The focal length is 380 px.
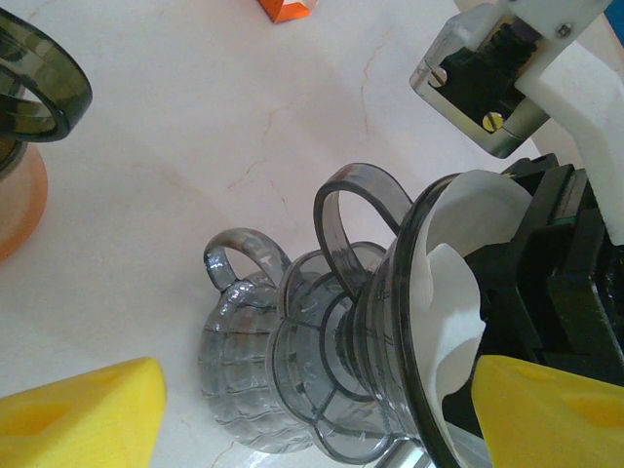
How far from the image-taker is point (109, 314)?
0.213 meters

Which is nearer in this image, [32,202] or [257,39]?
[32,202]

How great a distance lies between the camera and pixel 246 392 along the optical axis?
19.0 cm

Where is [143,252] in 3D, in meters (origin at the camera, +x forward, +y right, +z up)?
(0.233, -0.103, -0.011)

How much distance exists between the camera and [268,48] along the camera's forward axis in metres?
0.341

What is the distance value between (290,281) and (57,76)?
0.116m

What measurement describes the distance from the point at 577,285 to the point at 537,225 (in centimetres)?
2.6

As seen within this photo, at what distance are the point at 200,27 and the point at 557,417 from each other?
0.342m

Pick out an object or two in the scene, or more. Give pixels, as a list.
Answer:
- clear glass server (239, 375)

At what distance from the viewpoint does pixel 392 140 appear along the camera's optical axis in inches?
15.43

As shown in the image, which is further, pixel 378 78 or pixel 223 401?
pixel 378 78

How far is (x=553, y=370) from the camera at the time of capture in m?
0.079

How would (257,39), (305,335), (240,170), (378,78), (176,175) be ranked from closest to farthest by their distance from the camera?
(305,335), (176,175), (240,170), (257,39), (378,78)

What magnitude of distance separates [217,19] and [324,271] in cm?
25.7

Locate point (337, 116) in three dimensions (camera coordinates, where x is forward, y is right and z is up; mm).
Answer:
(361, 24, 110)

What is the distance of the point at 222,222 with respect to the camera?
10.48 inches

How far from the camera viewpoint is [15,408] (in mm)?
68

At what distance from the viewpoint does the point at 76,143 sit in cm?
23.2
